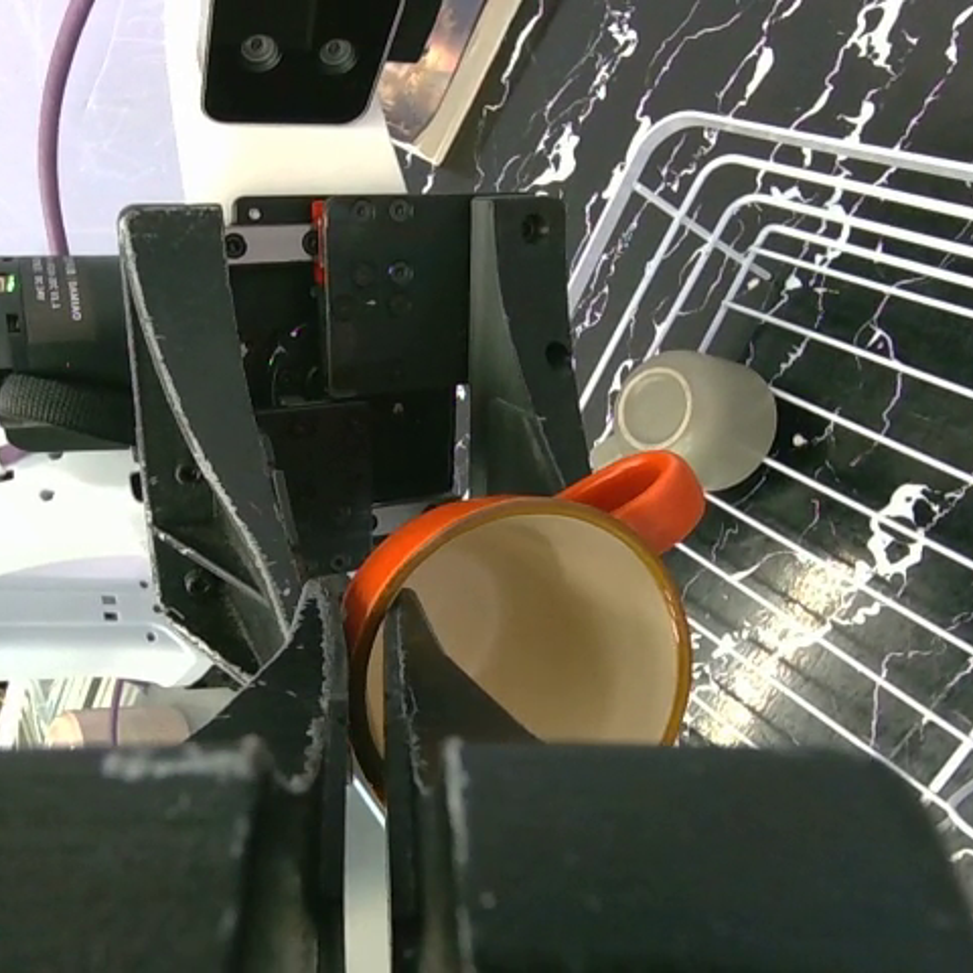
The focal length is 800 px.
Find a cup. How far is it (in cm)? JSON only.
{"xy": [698, 406], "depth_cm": 35.5}
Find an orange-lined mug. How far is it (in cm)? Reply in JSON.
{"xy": [548, 596], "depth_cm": 15.2}
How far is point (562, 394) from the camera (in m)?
0.193
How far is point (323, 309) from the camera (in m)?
0.201
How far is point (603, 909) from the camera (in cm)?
2.9
